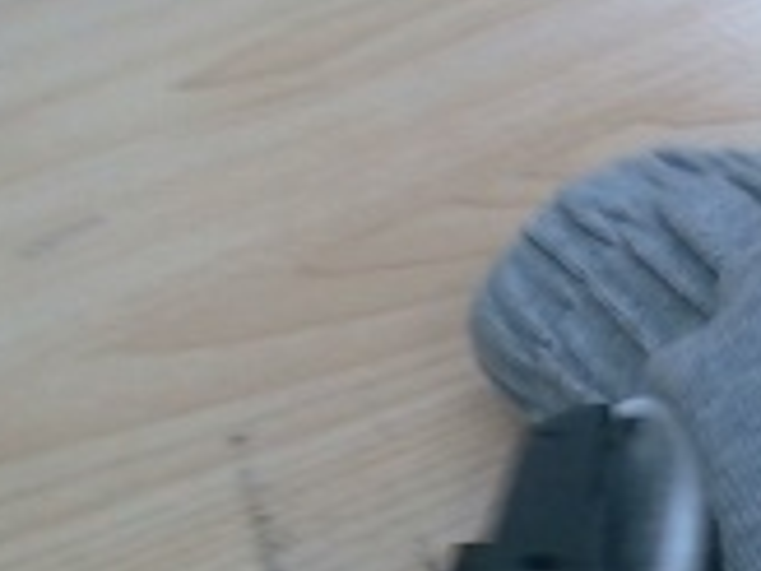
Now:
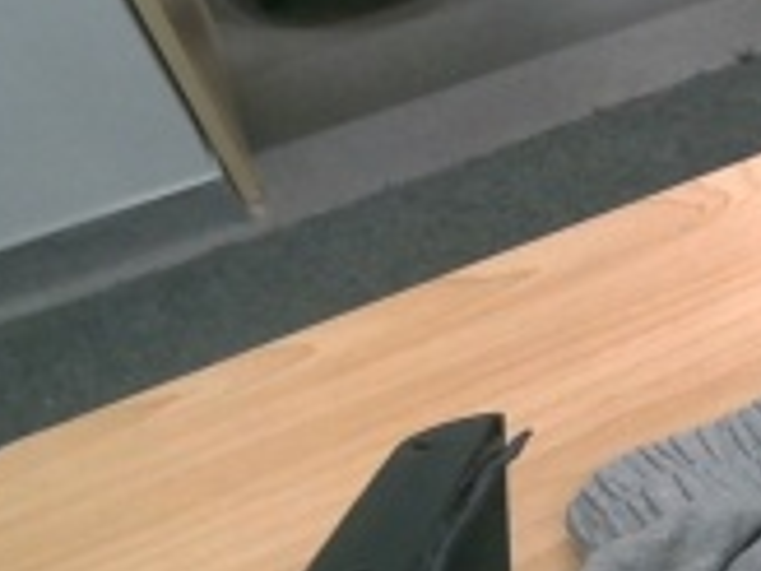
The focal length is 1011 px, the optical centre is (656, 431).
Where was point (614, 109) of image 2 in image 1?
out of view
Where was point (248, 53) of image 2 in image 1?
out of view
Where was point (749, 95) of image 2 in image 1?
out of view
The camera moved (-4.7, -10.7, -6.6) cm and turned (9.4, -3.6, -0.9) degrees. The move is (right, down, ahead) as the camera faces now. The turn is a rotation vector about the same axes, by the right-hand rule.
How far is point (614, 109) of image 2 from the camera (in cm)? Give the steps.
In image 1: out of view, so can't triangulate
Depth ≈ 148.0 cm
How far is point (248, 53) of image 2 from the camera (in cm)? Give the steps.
In image 1: out of view, so can't triangulate
Depth ≈ 170.7 cm
